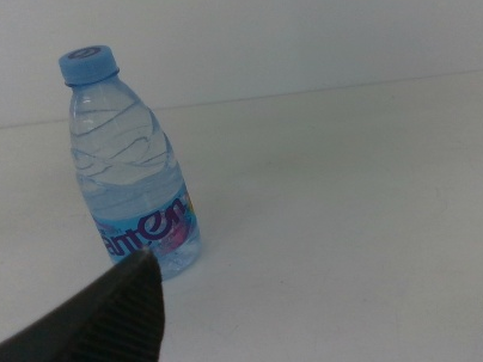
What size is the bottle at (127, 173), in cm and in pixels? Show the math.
Physical span ≈ 16.5 cm
Edge pixels: (77, 50), (170, 277)
Apparent span = √((170 − 77)² + (277 − 50)²) = 245 px
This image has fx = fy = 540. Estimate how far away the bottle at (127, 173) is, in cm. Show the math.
Depth = focal length × physical span / apparent span = 540 × 16.5 / 245 = 36.4 cm
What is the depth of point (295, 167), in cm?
49.5
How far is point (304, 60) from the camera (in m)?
0.623
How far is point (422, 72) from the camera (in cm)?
62.5
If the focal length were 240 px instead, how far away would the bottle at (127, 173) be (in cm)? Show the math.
Depth = focal length × physical span / apparent span = 240 × 16.5 / 245 = 16.2 cm
